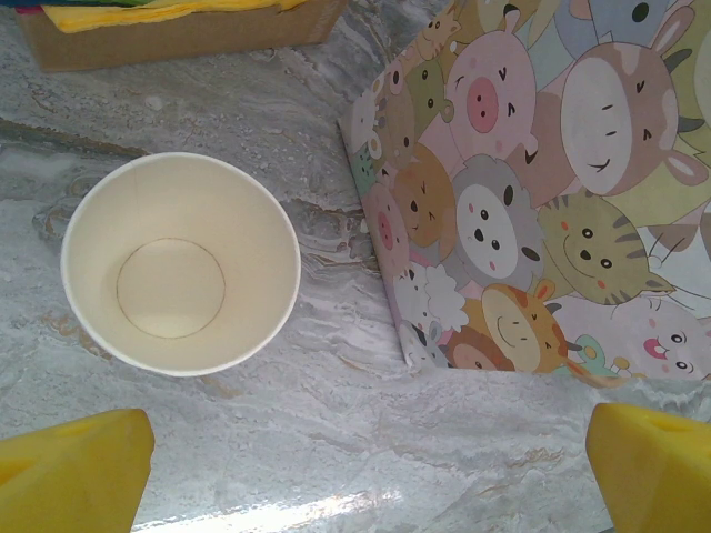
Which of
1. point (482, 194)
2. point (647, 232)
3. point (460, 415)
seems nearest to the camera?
point (647, 232)

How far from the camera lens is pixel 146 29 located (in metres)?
0.254

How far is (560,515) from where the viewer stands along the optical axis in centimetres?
40.7

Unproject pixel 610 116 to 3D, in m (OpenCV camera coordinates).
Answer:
(0.095, -0.057, 0.164)

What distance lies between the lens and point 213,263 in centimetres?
27.4

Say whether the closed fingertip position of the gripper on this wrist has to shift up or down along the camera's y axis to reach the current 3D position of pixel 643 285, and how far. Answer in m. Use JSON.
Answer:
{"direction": "up", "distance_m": 0.028}

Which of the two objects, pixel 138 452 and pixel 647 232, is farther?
pixel 647 232

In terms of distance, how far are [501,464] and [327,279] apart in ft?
0.754

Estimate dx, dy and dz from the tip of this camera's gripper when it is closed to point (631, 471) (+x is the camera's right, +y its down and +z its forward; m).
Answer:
(0.048, 0.002, -0.014)

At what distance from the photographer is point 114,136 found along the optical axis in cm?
28.0

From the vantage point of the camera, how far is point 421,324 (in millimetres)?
320

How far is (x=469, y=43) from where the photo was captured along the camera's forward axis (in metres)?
0.217

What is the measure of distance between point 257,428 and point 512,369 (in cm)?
17.2

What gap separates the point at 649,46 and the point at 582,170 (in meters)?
0.048

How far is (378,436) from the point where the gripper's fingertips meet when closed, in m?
0.260

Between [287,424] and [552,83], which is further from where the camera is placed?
[287,424]

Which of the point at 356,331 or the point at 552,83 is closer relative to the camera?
the point at 552,83

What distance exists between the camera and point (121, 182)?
0.544 ft

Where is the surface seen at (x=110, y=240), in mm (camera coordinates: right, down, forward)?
(-117, -13, 203)

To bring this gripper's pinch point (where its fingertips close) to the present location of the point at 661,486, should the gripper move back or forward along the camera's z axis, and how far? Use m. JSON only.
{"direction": "back", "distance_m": 0.022}

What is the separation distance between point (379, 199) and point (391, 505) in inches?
9.19

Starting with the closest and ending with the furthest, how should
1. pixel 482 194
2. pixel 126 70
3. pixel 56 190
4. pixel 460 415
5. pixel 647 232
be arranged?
1. pixel 647 232
2. pixel 482 194
3. pixel 56 190
4. pixel 126 70
5. pixel 460 415

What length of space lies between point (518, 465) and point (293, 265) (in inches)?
12.65

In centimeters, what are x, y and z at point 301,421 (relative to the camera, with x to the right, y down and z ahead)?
(-4.2, 11.0, 30.9)

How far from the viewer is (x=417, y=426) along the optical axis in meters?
0.351

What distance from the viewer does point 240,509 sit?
0.283m

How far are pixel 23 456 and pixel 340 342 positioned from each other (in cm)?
26.5
